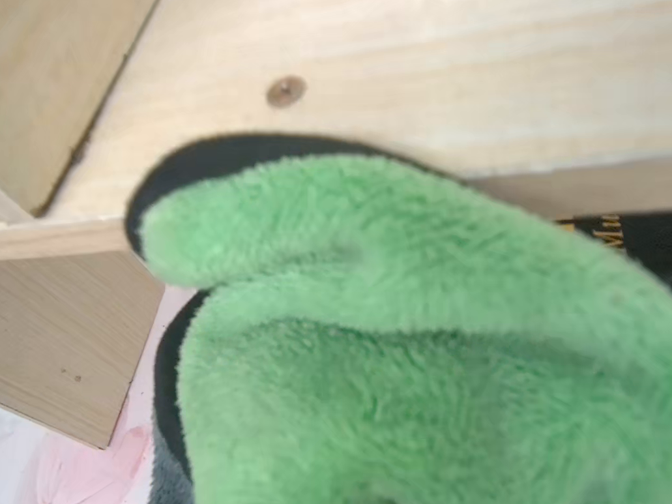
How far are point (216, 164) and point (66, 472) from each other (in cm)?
38.2

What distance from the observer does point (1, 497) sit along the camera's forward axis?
0.336m

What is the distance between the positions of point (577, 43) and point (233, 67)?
0.231 feet

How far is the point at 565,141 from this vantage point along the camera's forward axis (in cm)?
7.3

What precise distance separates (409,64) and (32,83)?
83mm

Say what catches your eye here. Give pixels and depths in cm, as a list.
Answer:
- cloth (419,390): 6.6 cm

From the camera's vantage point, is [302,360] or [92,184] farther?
[92,184]

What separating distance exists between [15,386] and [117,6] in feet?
0.876

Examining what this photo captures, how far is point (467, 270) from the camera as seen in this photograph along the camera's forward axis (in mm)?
66

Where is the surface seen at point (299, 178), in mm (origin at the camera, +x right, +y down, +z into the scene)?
(-6, -10, 68)

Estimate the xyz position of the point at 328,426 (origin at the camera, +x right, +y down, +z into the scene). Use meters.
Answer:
(-0.001, 0.024, 0.062)

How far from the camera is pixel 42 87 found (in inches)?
3.91

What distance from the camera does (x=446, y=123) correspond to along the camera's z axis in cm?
8.1

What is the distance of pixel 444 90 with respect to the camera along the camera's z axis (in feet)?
0.280

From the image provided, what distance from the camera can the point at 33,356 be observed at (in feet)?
0.936

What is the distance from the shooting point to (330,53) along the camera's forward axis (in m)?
0.100

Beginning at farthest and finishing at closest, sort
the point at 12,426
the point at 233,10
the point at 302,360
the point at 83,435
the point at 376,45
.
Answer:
the point at 12,426 → the point at 83,435 → the point at 233,10 → the point at 376,45 → the point at 302,360
